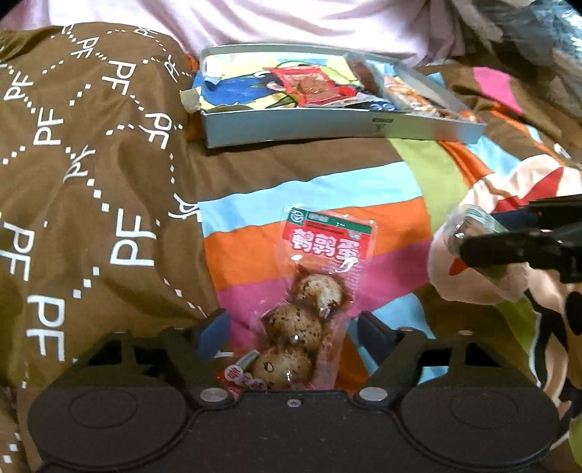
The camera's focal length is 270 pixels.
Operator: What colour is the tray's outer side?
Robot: Grey
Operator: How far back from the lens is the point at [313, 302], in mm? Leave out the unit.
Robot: 152
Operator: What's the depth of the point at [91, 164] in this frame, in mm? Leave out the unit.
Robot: 122
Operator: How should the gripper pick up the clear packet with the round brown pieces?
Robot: Close gently on the sides of the packet so the film doesn't tear and the contents aren't crushed.
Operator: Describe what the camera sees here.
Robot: A black gripper is over a brown and multicoloured patterned fabric, with a clear snack packet of round brown items between its jaws and a grey tray of other packets behind.
